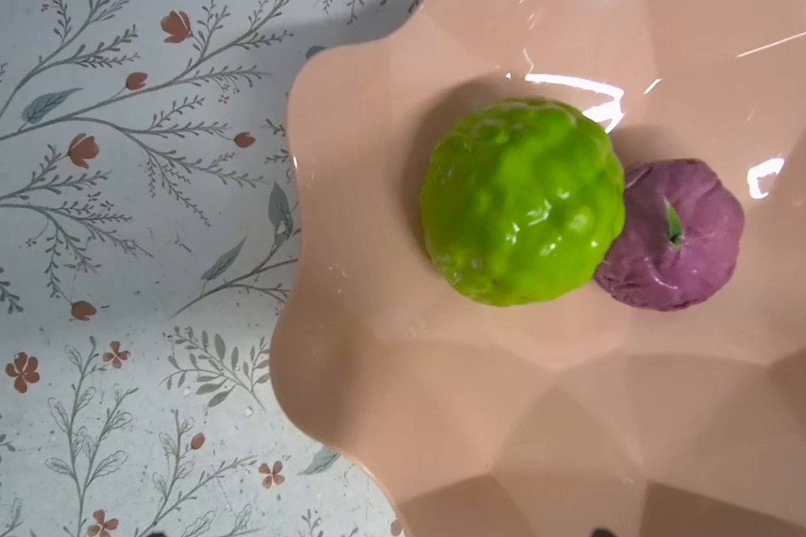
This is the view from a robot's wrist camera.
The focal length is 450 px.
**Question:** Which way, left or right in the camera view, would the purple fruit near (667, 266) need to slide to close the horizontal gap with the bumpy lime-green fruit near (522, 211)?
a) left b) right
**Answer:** a) left

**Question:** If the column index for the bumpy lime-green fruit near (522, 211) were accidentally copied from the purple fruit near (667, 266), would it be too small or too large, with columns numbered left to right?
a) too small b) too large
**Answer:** b) too large

